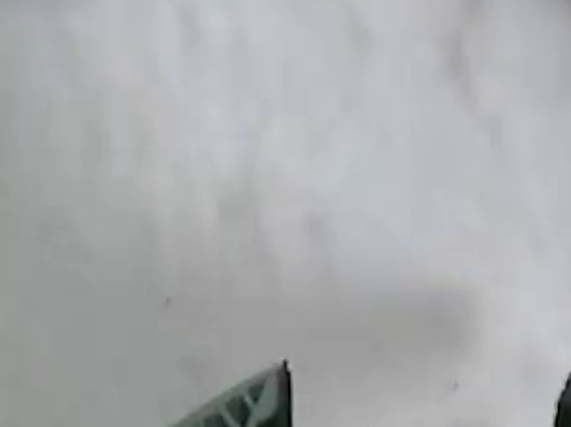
Q: How far off is point column 200, row 162 from whoever took this picture? Round it.
A: 0.15 m
Q: Quick sanity check: point column 121, row 281 more than 0.2 m out from the camera?
A: Nope
Q: Tell me how far into the scene point column 515, row 205 sits, measured from the camera. Round it.
A: 0.14 m
Q: depth from camera for point column 74, row 418
Round it.
A: 0.16 m
Q: Estimate the camera's range to point column 473, row 365. Round it.
A: 0.14 m
Q: depth from camera for point column 238, row 239
Round it.
A: 0.15 m
